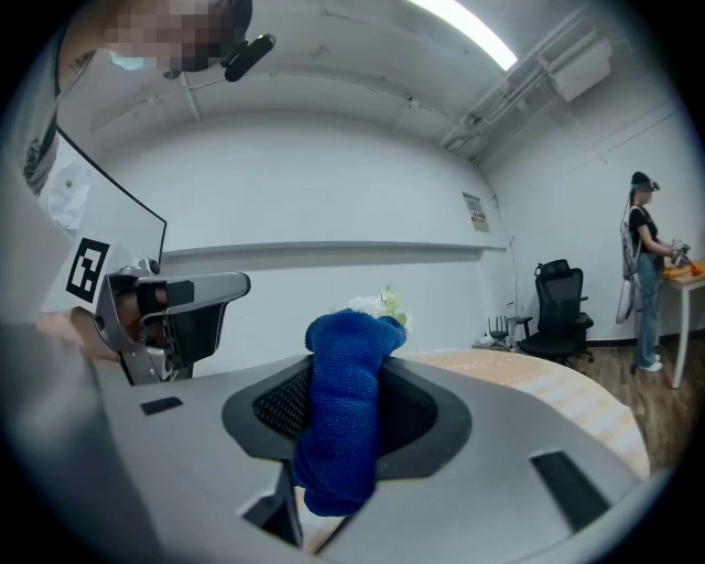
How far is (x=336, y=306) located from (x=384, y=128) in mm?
2135

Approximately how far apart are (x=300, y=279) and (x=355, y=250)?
50.9 centimetres

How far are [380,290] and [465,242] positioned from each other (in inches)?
44.20

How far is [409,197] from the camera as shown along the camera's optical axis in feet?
4.786

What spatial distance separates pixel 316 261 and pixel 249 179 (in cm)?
85.7

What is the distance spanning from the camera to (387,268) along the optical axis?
1.437m

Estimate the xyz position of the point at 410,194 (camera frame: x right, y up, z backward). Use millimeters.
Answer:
(575, 792, -1472)

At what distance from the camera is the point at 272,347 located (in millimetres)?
1072

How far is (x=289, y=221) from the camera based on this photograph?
3.630 feet

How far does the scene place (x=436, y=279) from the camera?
5.132 ft

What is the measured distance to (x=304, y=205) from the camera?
1.158 meters

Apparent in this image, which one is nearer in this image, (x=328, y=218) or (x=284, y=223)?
(x=284, y=223)

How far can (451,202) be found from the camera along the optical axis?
5.384 feet

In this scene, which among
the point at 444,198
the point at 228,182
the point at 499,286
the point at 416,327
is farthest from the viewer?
the point at 499,286

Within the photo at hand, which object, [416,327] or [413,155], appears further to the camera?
[413,155]

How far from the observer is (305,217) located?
1.146 metres

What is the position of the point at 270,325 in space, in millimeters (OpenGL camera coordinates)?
(-582, -359, -1099)
